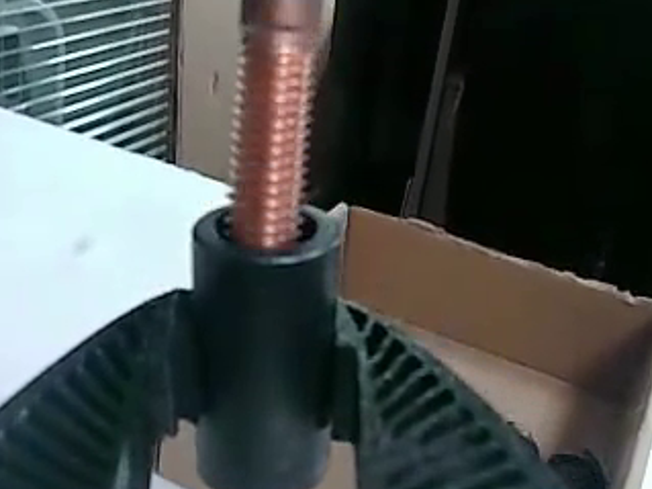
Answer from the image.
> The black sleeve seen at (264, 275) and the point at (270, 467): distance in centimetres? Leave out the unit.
3.4
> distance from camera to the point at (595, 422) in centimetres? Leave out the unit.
39.2
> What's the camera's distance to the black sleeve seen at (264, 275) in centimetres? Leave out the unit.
12.8
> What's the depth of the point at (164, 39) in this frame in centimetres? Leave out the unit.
113.7
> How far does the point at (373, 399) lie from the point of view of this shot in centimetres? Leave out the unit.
11.6
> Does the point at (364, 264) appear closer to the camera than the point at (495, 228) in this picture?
Yes
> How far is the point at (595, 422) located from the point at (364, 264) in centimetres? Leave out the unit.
12.2
